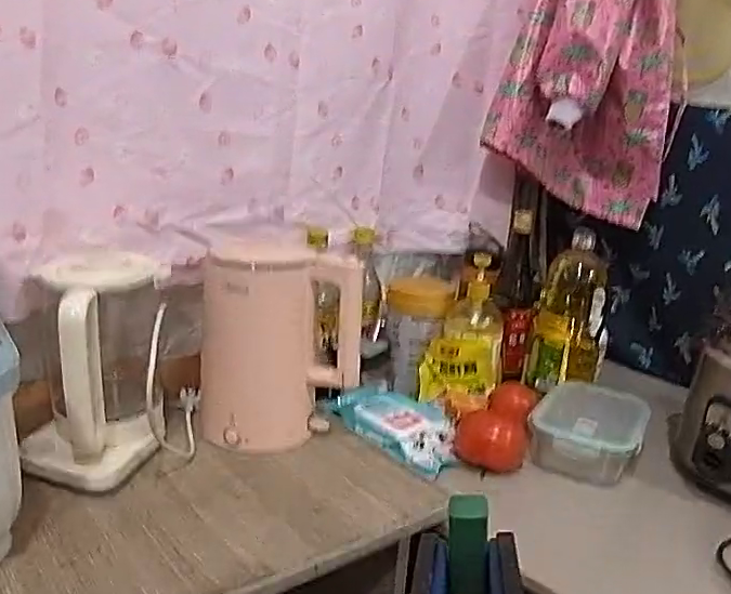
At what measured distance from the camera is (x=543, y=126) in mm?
1024

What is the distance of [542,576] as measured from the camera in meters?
0.612

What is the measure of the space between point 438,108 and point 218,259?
0.528m

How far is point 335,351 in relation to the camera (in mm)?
809

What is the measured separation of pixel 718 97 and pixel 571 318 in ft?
1.710

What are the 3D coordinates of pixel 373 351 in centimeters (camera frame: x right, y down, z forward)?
(1.1, 7.9, 97.5)

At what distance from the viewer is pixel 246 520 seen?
2.093ft

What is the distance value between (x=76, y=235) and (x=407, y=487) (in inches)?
19.18

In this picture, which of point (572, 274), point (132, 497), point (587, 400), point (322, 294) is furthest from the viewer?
point (572, 274)

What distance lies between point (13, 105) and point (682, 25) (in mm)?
1092

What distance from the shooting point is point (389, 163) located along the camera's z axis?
1.061 metres

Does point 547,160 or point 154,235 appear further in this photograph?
point 547,160

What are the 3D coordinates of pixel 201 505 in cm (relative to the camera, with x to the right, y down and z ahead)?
(-17.5, 21.1, 65.6)

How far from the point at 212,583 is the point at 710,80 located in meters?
1.126

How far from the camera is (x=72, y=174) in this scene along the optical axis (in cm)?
71.9

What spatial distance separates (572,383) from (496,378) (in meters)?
0.113

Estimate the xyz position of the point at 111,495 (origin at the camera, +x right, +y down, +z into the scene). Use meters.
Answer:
(-0.278, 0.201, 0.656)

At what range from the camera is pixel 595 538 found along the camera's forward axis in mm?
676

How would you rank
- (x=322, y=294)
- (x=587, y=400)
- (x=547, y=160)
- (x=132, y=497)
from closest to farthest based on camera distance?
1. (x=132, y=497)
2. (x=322, y=294)
3. (x=587, y=400)
4. (x=547, y=160)

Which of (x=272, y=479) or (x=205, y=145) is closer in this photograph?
(x=272, y=479)

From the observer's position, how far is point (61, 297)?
63.7 centimetres

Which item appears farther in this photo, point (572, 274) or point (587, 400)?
point (572, 274)

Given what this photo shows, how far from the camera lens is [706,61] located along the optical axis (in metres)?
1.053
